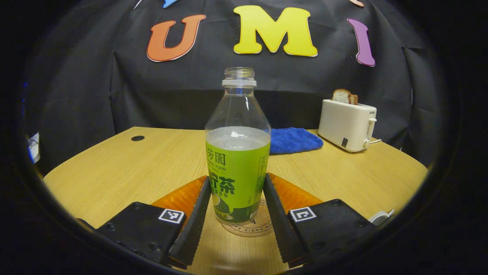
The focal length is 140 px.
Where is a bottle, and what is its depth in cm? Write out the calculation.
Pixel: (238, 127)
Edge pixels: (205, 147), (269, 144)
Size in pixels = √((269 - 205)² + (147 - 144)²) = 64 px
Actual size ≈ 5.1 cm
Distance from the camera = focal length × actual size / size in pixels = 140 × 5.1 / 64 = 11.2 cm
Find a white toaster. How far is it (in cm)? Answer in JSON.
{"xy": [348, 119], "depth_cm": 30.1}
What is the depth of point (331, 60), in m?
0.416
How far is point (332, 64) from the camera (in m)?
0.420
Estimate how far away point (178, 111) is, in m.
0.526
